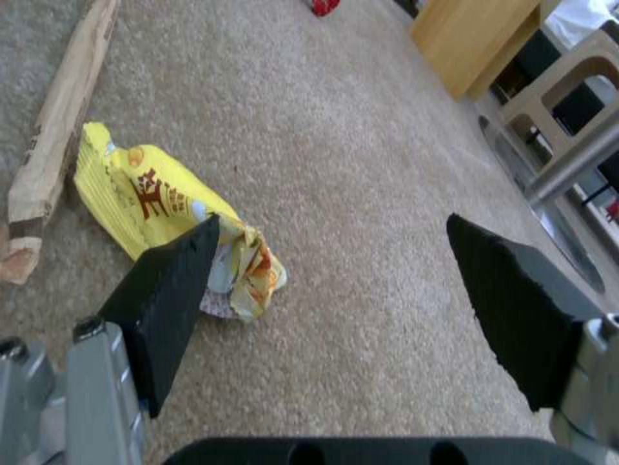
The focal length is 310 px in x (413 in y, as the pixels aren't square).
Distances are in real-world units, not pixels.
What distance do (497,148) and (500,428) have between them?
886 mm

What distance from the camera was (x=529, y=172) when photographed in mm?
1151

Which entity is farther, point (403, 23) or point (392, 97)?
point (403, 23)

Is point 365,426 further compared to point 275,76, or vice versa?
point 275,76

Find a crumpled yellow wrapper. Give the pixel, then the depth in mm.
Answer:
[162, 200], 147 mm

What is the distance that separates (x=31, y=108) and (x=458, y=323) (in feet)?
1.145

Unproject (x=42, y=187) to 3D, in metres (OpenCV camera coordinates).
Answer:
(-0.110, -0.014, 0.127)

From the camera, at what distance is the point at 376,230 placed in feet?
0.985

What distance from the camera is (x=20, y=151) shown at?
0.467 feet

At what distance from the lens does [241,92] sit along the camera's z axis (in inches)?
10.71

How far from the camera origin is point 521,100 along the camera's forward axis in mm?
1429

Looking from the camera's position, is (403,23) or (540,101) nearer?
(403,23)

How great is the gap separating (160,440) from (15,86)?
149 millimetres

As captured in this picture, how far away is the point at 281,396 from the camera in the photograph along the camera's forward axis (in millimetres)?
163

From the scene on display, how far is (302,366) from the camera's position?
0.590 ft

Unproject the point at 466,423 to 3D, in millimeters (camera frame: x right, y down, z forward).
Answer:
(123, 113, 246)

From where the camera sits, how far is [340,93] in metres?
0.407

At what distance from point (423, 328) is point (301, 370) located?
140 mm
